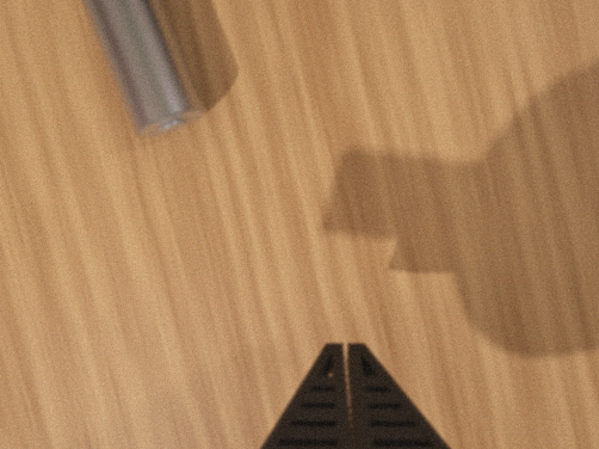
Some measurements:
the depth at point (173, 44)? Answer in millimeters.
143 millimeters
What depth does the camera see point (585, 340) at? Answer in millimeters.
148 millimeters
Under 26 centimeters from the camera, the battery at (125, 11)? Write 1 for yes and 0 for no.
1
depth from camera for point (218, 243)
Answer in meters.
0.161 meters
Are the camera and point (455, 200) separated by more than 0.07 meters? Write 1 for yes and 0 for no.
1
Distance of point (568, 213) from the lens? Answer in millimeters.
145 millimeters
